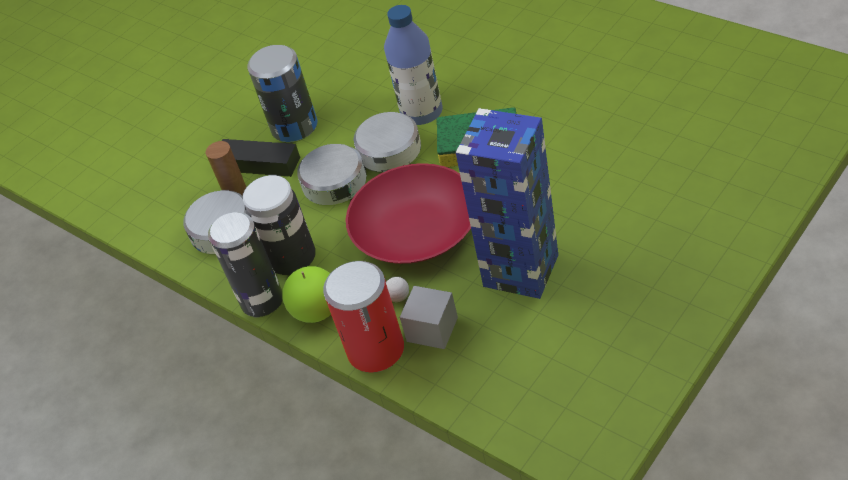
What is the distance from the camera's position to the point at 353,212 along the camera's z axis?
137.3 cm

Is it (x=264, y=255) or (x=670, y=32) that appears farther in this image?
(x=670, y=32)

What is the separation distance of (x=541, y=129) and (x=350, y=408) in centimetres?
110.1

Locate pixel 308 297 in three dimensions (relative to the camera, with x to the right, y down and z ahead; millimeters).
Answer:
(-130, 65, 1259)

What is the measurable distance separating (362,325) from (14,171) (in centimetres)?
68.2

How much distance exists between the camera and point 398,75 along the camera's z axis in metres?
1.440

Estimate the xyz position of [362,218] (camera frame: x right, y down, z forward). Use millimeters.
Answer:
(-76, -27, 1378)

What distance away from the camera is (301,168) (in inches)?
56.25

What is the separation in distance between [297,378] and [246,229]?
100.8 cm

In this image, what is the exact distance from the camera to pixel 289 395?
7.128ft

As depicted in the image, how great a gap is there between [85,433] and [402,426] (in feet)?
2.092

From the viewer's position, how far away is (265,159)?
57.75 inches

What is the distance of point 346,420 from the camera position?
6.928 feet

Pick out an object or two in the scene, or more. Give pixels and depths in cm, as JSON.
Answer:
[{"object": "block", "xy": [265, 157], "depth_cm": 147.0}, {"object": "jar", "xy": [279, 224], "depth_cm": 128.6}]

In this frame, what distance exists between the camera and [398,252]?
53.01 inches

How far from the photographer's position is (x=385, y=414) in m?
2.106

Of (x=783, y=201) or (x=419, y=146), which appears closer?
(x=783, y=201)
